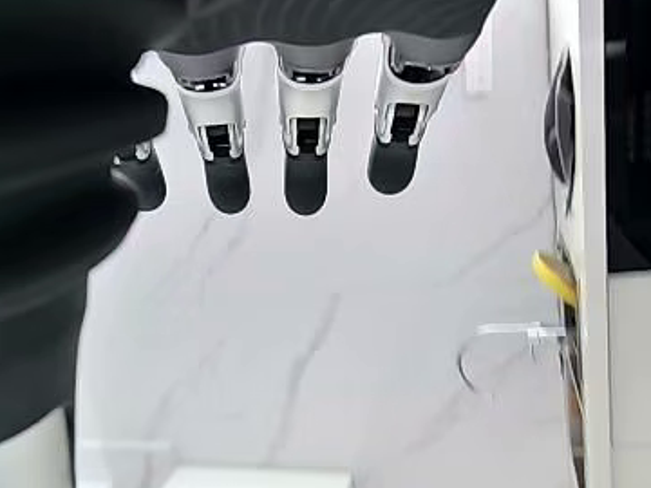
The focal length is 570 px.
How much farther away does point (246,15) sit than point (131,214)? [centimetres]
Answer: roughly 3.0 cm
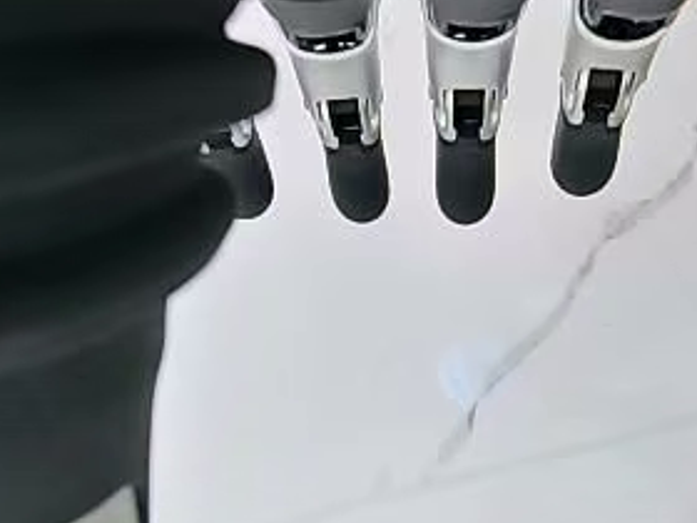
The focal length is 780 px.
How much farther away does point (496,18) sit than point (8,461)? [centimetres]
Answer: roughly 6.7 cm
